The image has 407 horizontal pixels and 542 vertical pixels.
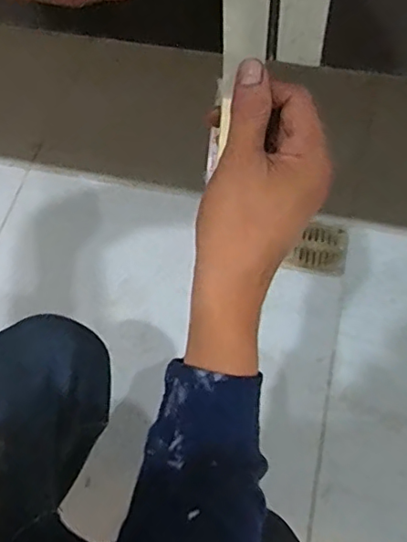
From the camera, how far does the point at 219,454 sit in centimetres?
30.5

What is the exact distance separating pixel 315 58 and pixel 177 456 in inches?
9.16

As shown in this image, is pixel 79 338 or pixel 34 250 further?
pixel 34 250

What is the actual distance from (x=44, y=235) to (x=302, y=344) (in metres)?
0.483

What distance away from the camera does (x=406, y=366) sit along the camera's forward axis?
0.827 m

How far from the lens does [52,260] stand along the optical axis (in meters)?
0.942

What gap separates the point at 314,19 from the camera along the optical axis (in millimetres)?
270

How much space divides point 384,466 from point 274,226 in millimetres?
589

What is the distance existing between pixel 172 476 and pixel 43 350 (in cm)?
28.5

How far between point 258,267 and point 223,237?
2.6cm

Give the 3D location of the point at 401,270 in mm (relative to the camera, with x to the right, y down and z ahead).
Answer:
(323, -3, 888)

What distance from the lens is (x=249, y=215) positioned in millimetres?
297

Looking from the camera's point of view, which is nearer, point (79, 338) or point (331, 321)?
point (79, 338)

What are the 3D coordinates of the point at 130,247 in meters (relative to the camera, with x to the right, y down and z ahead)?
(-0.124, -0.042, 0.928)

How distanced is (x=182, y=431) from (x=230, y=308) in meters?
0.074

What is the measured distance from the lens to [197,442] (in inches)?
12.13

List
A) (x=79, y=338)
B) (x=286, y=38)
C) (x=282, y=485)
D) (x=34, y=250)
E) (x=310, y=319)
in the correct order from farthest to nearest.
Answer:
(x=34, y=250) > (x=310, y=319) > (x=282, y=485) > (x=79, y=338) > (x=286, y=38)

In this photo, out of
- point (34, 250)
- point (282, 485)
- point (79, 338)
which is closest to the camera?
point (79, 338)

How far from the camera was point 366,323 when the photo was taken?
2.814 ft

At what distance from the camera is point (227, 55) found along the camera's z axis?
30.2 centimetres

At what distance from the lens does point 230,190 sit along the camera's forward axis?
11.78 inches

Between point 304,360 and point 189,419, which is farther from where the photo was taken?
point 304,360

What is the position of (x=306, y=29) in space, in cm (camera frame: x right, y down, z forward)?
(5.5, -12.9, 27.7)
